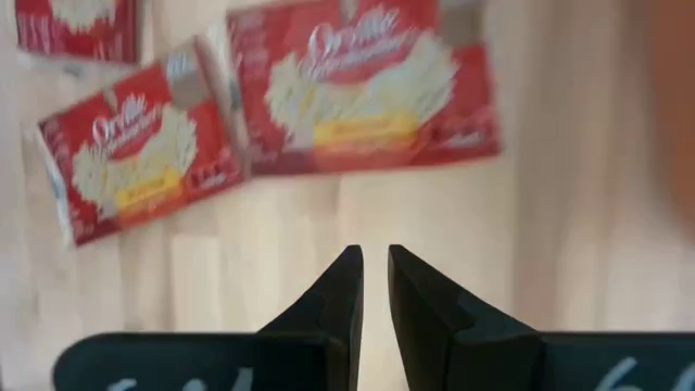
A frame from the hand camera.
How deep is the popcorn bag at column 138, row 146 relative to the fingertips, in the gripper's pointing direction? Approx. 16.2 centimetres.
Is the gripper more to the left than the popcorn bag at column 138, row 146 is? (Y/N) N.
